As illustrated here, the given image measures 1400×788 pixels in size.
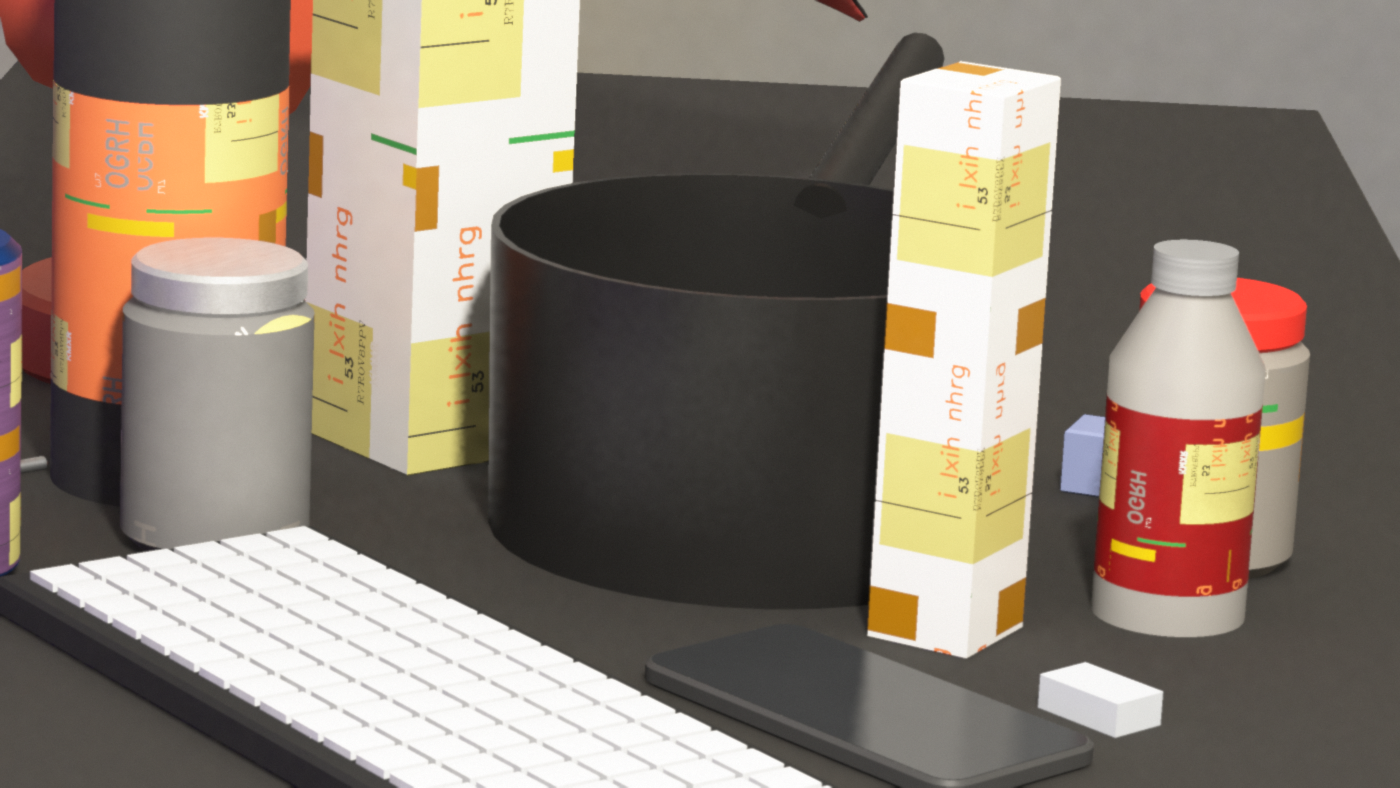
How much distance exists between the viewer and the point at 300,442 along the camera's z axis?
5.277 ft

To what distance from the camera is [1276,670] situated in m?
1.546

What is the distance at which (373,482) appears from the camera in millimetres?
1714

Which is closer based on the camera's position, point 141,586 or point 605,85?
point 141,586

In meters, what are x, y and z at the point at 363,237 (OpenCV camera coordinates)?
(-0.131, -0.061, 1.726)

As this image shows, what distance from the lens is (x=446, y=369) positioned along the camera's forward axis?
1.724 m

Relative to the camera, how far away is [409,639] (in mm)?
1484

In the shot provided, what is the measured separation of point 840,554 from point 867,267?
188 mm

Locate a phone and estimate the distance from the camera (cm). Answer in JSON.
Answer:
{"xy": [868, 711], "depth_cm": 146.0}

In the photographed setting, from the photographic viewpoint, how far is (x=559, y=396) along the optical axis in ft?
5.227

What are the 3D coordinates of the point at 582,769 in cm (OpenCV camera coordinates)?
(-3.6, 11.6, 136.9)

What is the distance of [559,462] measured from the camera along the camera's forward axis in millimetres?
1600

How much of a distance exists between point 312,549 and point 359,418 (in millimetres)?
179

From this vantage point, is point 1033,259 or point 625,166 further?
point 625,166

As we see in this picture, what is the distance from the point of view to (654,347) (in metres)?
1.565

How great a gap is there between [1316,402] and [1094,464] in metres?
0.193

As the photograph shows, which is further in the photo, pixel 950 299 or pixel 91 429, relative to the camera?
pixel 91 429

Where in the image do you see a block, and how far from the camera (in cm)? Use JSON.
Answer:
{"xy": [1100, 699], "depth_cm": 147.4}

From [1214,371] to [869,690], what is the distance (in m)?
0.179
